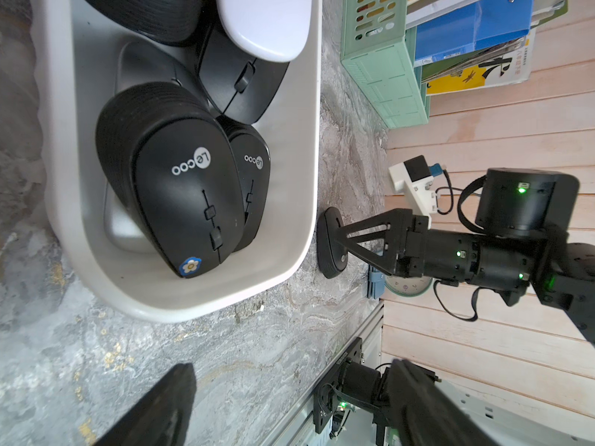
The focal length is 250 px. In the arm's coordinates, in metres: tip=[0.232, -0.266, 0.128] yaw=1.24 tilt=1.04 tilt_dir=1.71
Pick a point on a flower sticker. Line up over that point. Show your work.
Flower sticker: at (190, 267)
Where the gripper would land: (140, 306)
Gap right in the image ≈ 0.009 m
Gap up in the image ≈ 0.027 m
Image right, in the arm's axes = (cos(yaw), sin(yaw)) = (cos(1.24), sin(1.24)) = (0.325, 0.946)
Image up, in the arm's axes = (-sin(yaw), cos(yaw)) = (-0.946, 0.325)
Move = gap right × image right + gap up × image up = 0.009 × (0.325, 0.946) + 0.027 × (-0.946, 0.325) = (-0.023, 0.017) m
Target = tip + move = (0.232, -0.266) + (-0.023, 0.017) = (0.209, -0.249) m
Length of the move = √((-0.023)² + 0.017²) = 0.029 m
Lined up already (within 0.02 m)? 0.029 ≥ 0.02, so no
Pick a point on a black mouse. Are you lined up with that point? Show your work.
Black mouse: at (165, 157)
Where the gripper would land: (140, 306)
Gap right in the image ≈ -0.015 m (measured in the arm's xy plane; from this camera angle, the point appears right of the landing spot)
Gap up in the image ≈ 0.078 m
Image right, in the arm's axes = (cos(yaw), sin(yaw)) = (cos(1.24), sin(1.24)) = (0.325, 0.946)
Image up, in the arm's axes = (-sin(yaw), cos(yaw)) = (-0.946, 0.325)
Move = gap right × image right + gap up × image up = -0.015 × (0.325, 0.946) + 0.078 × (-0.946, 0.325) = (-0.079, 0.011) m
Target = tip + move = (0.232, -0.266) + (-0.079, 0.011) = (0.153, -0.255) m
Length of the move = √((-0.079)² + 0.011²) = 0.080 m
Lined up (within 0.02 m)? 0.080 ≥ 0.02, so no
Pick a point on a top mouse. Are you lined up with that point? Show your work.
Top mouse: at (240, 79)
Where the gripper would land: (140, 306)
Gap right in the image ≈ 0.041 m
Gap up in the image ≈ 0.134 m
Image right, in the arm's axes = (cos(yaw), sin(yaw)) = (cos(1.24), sin(1.24)) = (0.325, 0.946)
Image up, in the arm's axes = (-sin(yaw), cos(yaw)) = (-0.946, 0.325)
Move = gap right × image right + gap up × image up = 0.041 × (0.325, 0.946) + 0.134 × (-0.946, 0.325) = (-0.113, 0.082) m
Target = tip + move = (0.232, -0.266) + (-0.113, 0.082) = (0.119, -0.184) m
Length of the move = √((-0.113)² + 0.082²) = 0.140 m
Lined up (within 0.02 m)? 0.140 ≥ 0.02, so no
